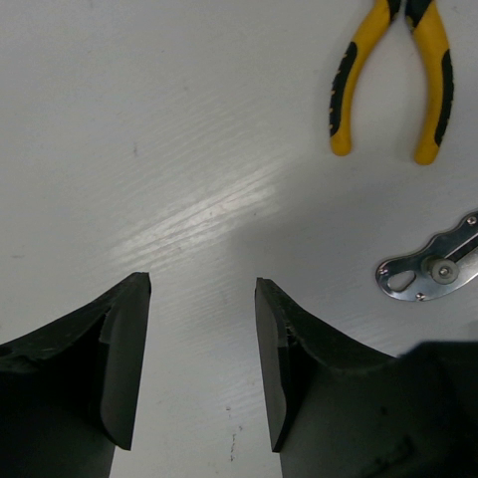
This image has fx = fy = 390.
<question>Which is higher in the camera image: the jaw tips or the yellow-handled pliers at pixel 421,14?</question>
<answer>the yellow-handled pliers at pixel 421,14</answer>
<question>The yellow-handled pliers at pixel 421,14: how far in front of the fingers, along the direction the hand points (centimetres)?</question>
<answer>around 14.2 centimetres</answer>
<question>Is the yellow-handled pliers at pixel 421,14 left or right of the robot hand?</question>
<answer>right</answer>
